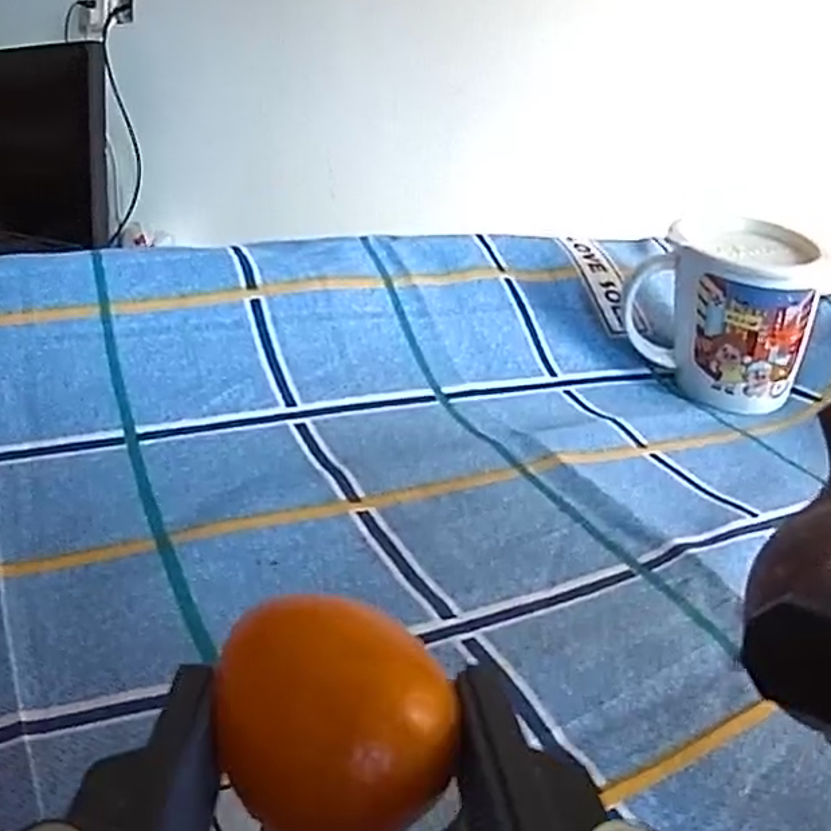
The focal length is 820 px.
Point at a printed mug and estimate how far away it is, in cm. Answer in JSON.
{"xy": [744, 279], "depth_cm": 39.1}
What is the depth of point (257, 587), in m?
0.276
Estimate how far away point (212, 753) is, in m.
0.105
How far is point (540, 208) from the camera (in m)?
1.215
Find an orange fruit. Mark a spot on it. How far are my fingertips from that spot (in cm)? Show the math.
Where the fingertips would meet: pixel (335, 695), depth ≈ 13.1 cm
Orange fruit: pixel (333, 716), depth ≈ 10.1 cm
Forward = object depth - fingertip depth = 10.1 - 13.1 = -3.0 cm
Right of the fingertips ≈ 0.0 cm
Down from the fingertips ≈ -0.5 cm
Distance = sqrt(forward^2 + right^2 + down^2) = sqrt((-3.0)^2 + 0.0^2 + (-0.5)^2) = 3.0 cm
